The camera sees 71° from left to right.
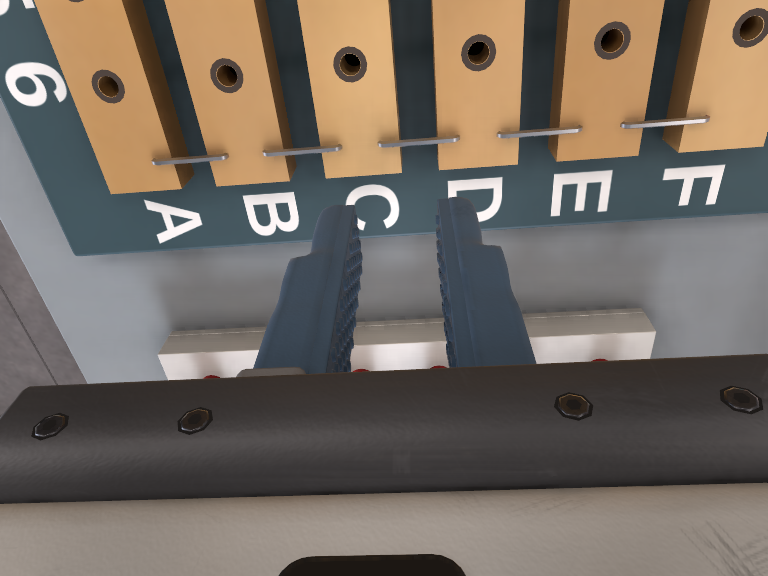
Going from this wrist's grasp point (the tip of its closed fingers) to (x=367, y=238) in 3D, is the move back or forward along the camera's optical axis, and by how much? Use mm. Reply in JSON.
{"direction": "forward", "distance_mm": 71}

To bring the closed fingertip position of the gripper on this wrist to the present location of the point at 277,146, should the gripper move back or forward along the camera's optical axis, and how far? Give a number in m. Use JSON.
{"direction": "forward", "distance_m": 0.023}

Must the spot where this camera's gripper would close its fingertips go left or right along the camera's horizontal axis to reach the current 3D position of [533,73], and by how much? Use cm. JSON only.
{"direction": "right", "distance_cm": 4.6}

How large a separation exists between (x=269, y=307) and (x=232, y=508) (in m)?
0.199

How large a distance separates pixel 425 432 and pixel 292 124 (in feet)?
0.505

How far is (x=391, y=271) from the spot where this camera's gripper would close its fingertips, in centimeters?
8.0

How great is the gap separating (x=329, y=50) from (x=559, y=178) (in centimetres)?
9.5

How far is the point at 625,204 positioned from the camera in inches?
8.17

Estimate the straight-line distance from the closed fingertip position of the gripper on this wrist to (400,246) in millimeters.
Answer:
73

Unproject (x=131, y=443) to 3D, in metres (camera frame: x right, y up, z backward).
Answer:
(-0.033, -0.020, -0.071)

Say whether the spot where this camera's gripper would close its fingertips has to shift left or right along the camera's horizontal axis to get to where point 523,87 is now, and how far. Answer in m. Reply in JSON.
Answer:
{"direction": "right", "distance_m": 0.044}

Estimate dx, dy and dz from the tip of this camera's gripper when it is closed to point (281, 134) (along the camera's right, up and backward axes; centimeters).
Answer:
(-3.9, 3.5, -2.2)

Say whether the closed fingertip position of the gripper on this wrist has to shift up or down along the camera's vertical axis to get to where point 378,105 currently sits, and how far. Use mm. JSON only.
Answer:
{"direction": "up", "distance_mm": 43}

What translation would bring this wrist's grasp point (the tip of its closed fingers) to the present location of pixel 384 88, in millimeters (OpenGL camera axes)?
(-4, 47, -11)

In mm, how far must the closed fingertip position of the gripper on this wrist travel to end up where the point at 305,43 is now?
65

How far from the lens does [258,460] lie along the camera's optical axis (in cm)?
6.7

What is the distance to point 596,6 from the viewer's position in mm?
159

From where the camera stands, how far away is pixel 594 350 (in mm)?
240

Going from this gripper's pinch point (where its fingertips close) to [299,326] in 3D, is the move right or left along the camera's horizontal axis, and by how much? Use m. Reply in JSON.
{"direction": "left", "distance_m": 0.021}

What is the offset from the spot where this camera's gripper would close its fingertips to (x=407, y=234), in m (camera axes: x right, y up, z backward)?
(0.005, 0.004, -0.056)
